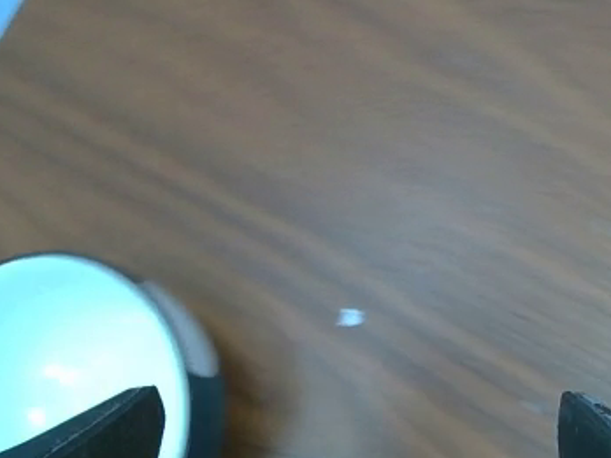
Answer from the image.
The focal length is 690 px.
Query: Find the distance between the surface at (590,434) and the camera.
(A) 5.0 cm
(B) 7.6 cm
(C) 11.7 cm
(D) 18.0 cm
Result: C
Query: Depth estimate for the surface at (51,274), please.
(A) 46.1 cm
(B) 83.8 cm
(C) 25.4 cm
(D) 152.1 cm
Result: C
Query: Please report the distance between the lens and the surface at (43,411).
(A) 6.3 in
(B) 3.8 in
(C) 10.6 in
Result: C
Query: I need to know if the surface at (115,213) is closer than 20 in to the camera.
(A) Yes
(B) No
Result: A
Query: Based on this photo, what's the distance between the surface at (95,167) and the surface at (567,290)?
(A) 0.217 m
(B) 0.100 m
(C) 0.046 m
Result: A
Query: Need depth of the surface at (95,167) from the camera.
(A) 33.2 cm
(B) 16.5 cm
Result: A
